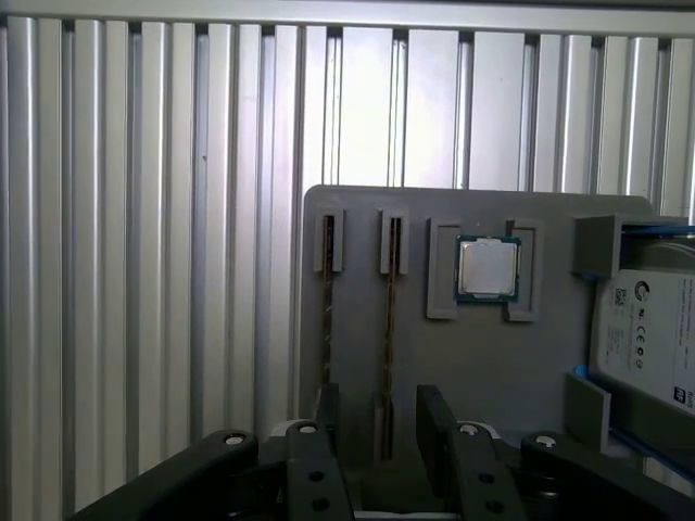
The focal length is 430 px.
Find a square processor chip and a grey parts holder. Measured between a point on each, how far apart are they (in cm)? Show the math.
Square processor chip: pixel (485, 259), depth ≈ 24.0 cm
Grey parts holder: pixel (497, 360), depth ≈ 25.5 cm
Offset across the image ≈ 6.1 cm
Depth offset = 25.5 - 24.0 = 1.5 cm
Straight-line distance = √(offset across the image² + depth offset²) = √(6.1² + 1.5²) = 6.3 cm
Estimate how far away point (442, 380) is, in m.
0.256
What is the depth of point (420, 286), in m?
0.252
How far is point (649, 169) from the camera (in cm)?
25.7
